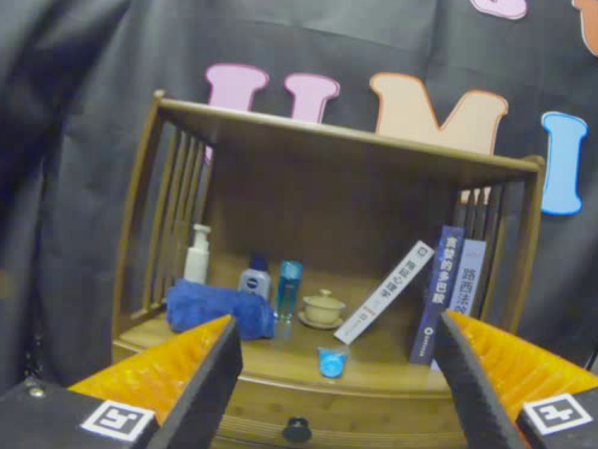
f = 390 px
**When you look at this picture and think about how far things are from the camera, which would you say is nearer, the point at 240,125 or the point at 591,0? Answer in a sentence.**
That's the point at 240,125.

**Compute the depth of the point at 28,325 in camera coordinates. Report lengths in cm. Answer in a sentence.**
The camera is 72.1 centimeters from the point at 28,325.

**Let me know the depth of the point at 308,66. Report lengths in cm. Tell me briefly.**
About 83.7 centimeters.

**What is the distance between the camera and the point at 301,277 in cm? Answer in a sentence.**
I'd say 81.8 centimeters.

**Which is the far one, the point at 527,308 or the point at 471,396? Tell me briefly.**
Farther: the point at 527,308

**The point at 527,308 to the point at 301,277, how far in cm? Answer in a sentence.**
They're about 57.9 centimeters apart.

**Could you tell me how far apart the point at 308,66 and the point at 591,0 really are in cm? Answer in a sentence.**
It comes to 107.1 centimeters.

